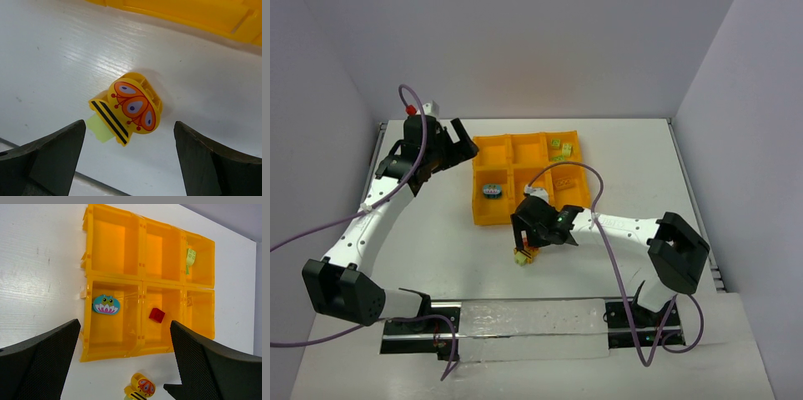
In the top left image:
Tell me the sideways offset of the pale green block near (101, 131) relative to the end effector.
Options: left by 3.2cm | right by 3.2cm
left by 3.2cm

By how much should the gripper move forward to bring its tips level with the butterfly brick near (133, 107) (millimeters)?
25mm

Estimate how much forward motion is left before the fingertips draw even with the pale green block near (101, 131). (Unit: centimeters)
1.7cm

